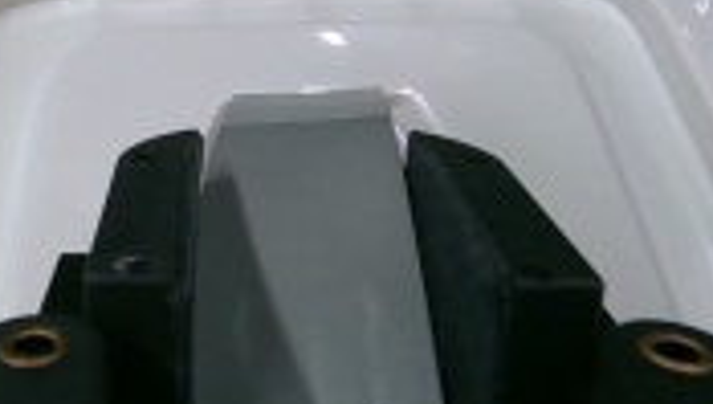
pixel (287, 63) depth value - 16.2 cm.
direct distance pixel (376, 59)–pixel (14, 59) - 7.0 cm.
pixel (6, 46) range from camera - 16.4 cm.
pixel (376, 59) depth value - 16.5 cm.
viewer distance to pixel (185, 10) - 17.1 cm.
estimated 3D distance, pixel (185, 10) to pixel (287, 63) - 2.6 cm.
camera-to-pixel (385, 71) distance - 16.3 cm.
